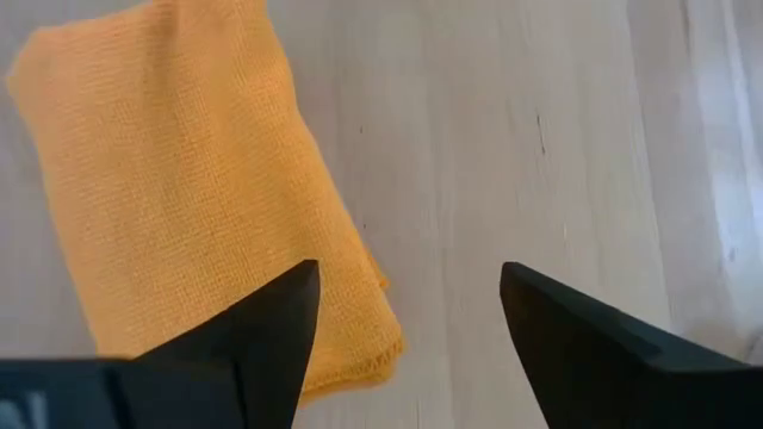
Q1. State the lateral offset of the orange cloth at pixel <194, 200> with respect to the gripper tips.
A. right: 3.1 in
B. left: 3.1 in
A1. B

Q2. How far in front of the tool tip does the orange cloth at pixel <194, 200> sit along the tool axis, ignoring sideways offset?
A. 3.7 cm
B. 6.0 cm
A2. A

